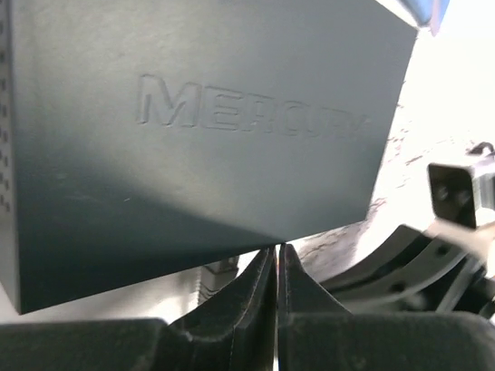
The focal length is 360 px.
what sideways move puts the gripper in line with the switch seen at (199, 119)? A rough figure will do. It comes to 2 centimetres left.
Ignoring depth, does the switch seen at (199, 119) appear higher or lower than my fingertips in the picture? The switch seen at (199, 119) is higher in the picture.
